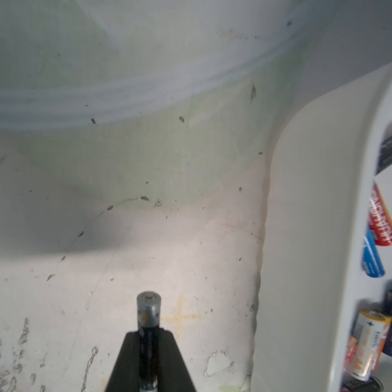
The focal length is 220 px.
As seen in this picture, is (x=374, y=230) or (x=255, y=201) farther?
(x=374, y=230)

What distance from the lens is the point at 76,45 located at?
0.344ft

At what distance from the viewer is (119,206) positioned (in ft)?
0.403

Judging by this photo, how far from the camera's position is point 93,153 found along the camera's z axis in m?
0.114

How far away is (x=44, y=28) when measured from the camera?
3.88 inches

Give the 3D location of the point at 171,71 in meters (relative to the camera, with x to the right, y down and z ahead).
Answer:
(-0.015, -0.064, 0.124)

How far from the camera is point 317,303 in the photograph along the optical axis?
4.18 inches

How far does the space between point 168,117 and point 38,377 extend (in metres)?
0.171

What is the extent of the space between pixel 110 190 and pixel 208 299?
9.5 cm

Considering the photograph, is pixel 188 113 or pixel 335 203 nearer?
pixel 335 203

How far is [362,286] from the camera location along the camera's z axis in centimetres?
19.7

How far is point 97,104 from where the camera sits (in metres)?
0.112

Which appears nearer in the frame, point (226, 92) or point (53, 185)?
point (53, 185)

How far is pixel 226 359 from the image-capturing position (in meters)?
0.164

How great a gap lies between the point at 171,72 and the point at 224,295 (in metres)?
0.136

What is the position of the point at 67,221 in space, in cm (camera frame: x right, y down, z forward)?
(-7.4, 1.4, 11.3)

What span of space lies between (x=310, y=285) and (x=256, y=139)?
3.21 inches
